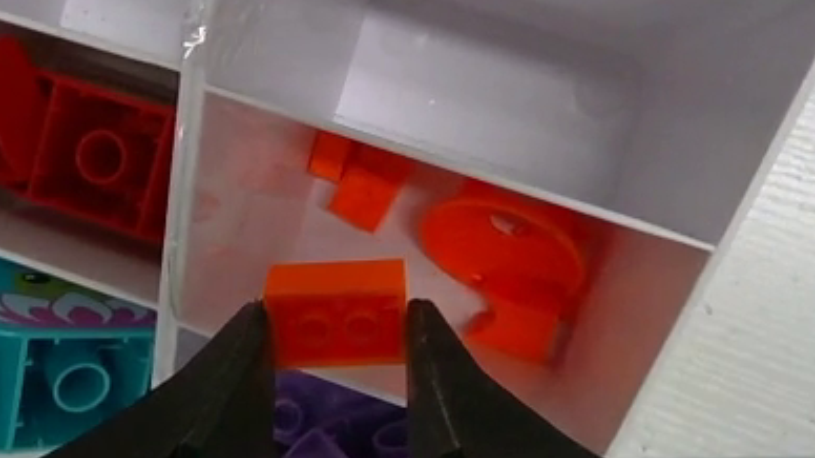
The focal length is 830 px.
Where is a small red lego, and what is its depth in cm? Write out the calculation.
Position in the image: (337, 311)
Endpoints: (334, 264), (338, 364)
Size in pixels = √((338 − 334)² + (364 − 264)²) = 100 px
Real size ≈ 1.8 cm
Distance = focal length × real size / size in pixels = 830 × 1.8 / 100 = 14.9 cm
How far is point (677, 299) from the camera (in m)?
0.147
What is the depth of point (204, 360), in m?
0.112
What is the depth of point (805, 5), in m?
0.123
